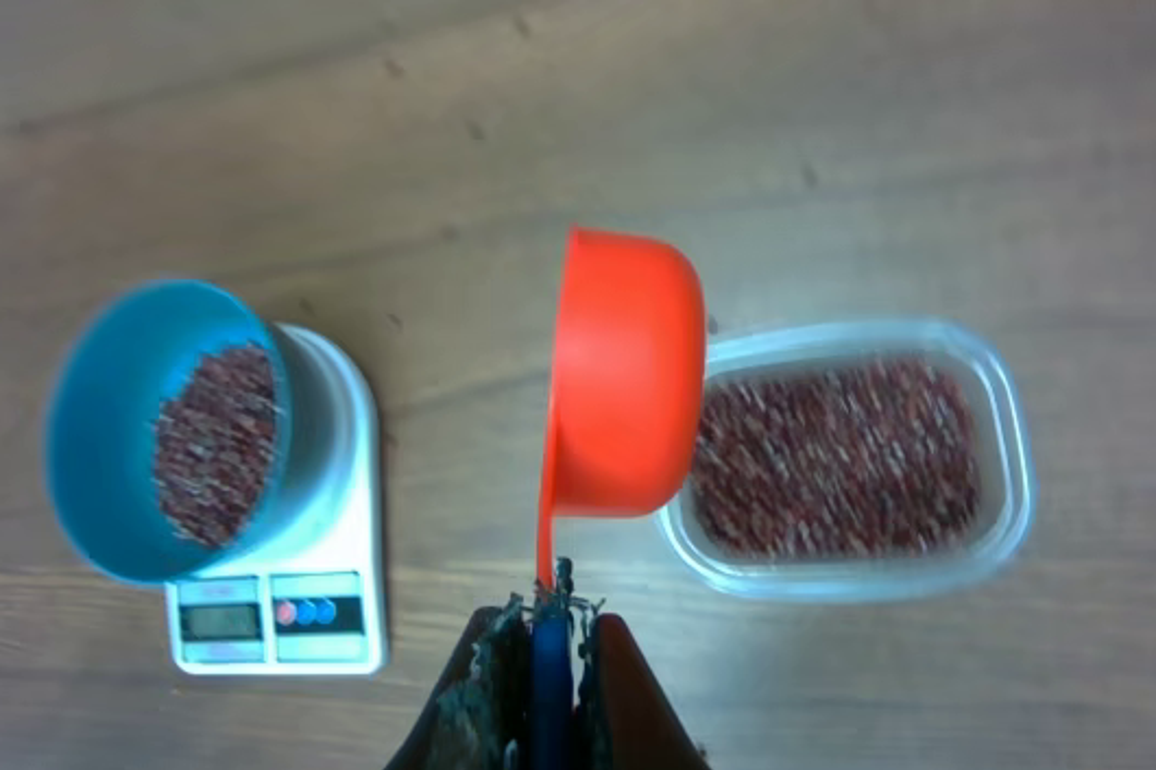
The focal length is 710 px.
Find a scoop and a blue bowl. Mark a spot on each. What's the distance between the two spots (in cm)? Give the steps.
Scoop: at (629, 337), depth ≈ 13.2 cm
Blue bowl: at (177, 319), depth ≈ 42.6 cm
Difference in the image plane ≈ 25.2 cm
Depth difference = 42.6 - 13.2 = 29.4 cm
Total distance = √(difference in the image plane² + depth difference²) = √(25.2² + 29.4²) = 38.7 cm
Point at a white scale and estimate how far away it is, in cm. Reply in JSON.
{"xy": [275, 614], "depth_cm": 44.1}
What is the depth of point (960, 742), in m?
0.34
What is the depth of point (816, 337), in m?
0.32
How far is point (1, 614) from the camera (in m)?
0.53
